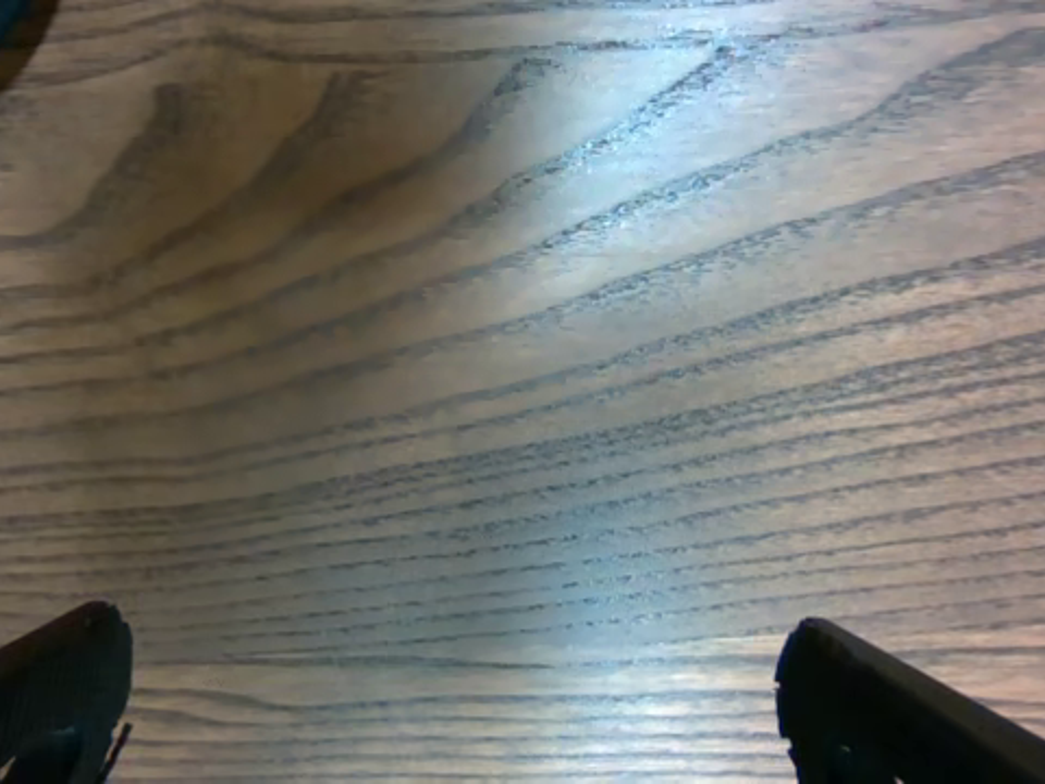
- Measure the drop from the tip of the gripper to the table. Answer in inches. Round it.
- 2 inches
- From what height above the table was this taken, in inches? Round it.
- 5 inches
